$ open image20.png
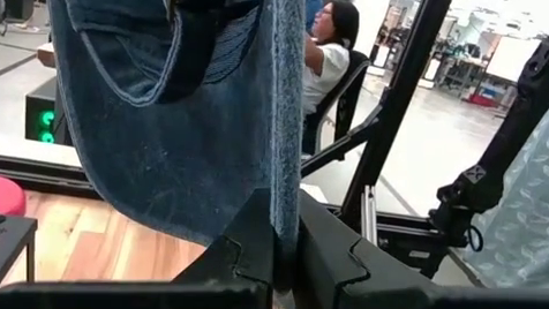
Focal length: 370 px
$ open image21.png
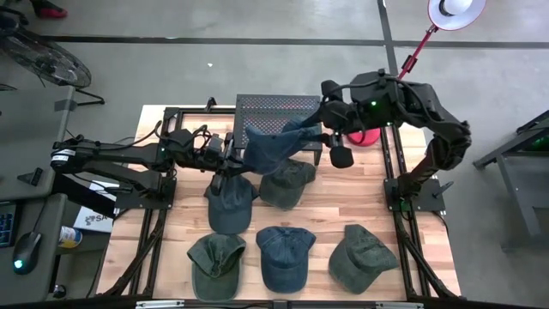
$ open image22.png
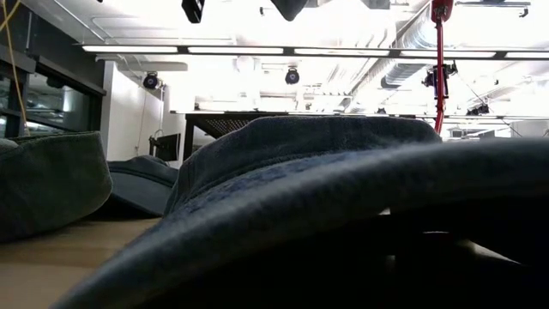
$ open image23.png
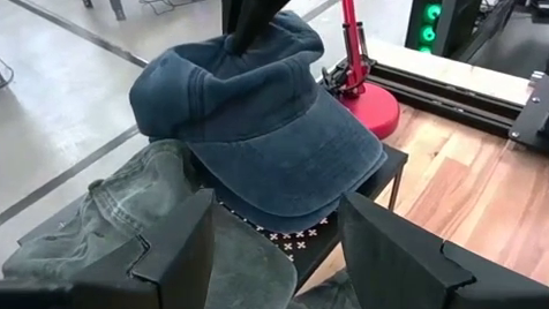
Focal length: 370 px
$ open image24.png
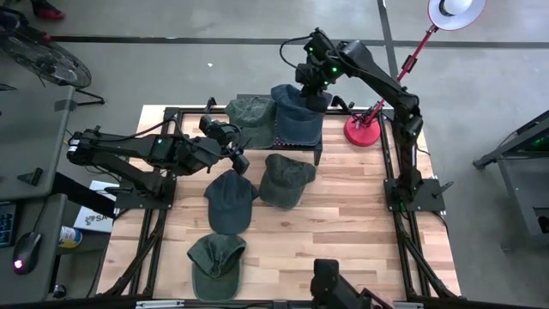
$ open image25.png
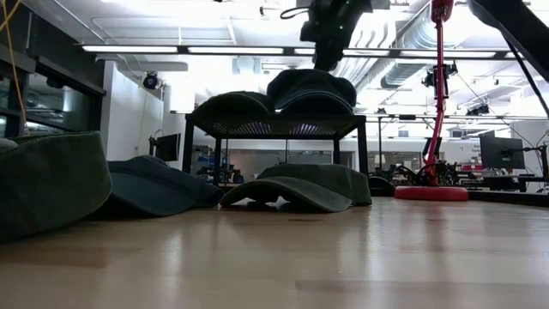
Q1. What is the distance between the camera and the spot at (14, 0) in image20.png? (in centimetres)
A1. 438.8

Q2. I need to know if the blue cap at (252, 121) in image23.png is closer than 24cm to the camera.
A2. no

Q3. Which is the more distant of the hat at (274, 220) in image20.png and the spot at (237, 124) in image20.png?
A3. spot at (237, 124) in image20.png

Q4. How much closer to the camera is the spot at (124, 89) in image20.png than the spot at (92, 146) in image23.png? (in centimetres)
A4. 174.0

